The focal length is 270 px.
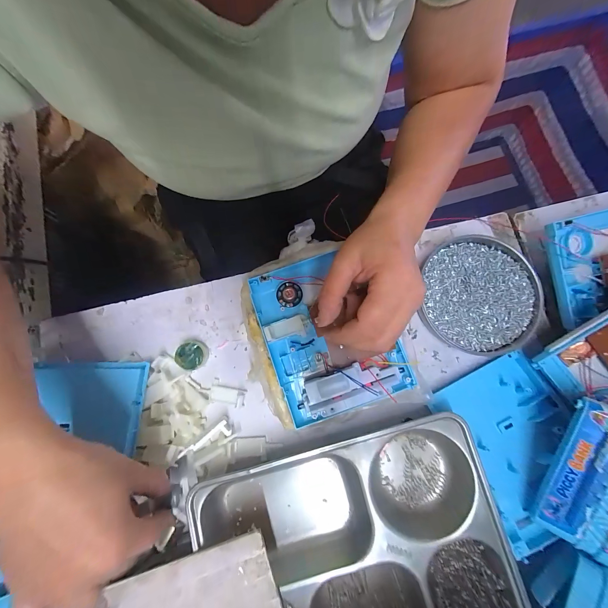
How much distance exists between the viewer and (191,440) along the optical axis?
29.4 cm

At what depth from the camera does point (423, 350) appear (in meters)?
0.32

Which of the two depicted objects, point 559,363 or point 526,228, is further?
point 526,228

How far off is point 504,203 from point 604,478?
1198mm

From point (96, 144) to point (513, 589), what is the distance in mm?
812

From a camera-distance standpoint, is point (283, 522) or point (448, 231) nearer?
point (283, 522)

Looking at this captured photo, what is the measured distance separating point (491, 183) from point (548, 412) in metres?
1.21

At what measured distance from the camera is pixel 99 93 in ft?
0.57

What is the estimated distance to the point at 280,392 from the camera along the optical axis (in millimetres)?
274

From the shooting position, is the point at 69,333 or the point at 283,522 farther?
the point at 69,333

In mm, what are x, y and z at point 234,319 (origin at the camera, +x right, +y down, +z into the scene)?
(-85, 19, 327)

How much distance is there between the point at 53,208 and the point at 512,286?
0.67m

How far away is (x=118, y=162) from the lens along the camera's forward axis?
0.51 meters

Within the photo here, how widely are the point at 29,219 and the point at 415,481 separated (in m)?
0.58

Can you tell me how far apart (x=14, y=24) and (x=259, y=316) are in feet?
0.79

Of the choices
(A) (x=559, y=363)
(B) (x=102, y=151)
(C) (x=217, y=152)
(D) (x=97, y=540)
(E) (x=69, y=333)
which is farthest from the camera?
(B) (x=102, y=151)

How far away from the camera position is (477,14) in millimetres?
220

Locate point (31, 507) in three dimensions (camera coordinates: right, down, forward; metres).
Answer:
(-0.165, 0.123, 0.162)

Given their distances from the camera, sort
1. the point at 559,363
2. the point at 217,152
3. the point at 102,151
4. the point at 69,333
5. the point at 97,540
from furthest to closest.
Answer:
the point at 102,151 → the point at 69,333 → the point at 559,363 → the point at 217,152 → the point at 97,540

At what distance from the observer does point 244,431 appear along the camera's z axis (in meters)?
0.30

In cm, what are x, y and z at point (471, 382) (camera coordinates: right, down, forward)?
(19.5, 9.1, 31.1)

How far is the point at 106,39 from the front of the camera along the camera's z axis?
0.504 ft

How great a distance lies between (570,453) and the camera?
23.9cm
